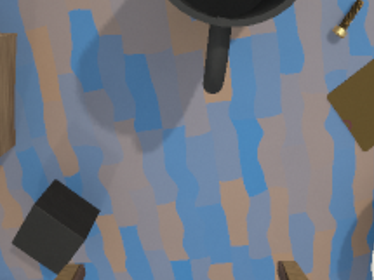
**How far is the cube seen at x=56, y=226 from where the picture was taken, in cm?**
25.4 centimeters

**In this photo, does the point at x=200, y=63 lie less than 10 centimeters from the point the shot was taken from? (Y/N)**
N

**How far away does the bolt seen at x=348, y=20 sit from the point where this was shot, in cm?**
23.3 centimeters

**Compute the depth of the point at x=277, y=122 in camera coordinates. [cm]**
26.6 centimeters

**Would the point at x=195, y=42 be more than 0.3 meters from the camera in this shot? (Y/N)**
N

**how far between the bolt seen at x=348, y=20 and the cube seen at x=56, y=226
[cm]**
23.9 centimeters

